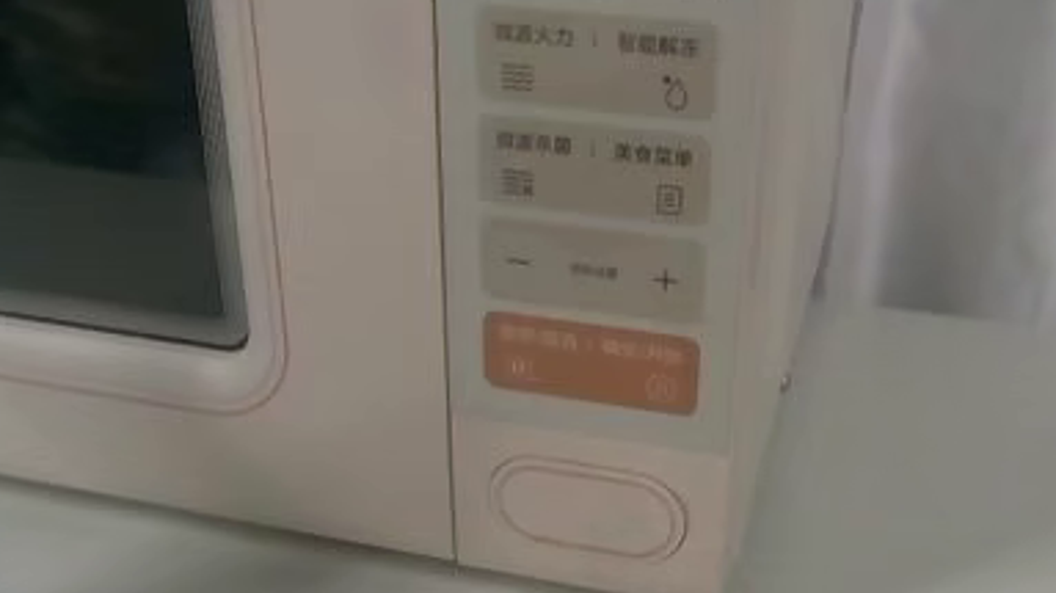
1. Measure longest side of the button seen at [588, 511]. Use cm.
5.5 centimeters
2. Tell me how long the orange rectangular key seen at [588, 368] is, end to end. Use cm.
5.9 centimeters
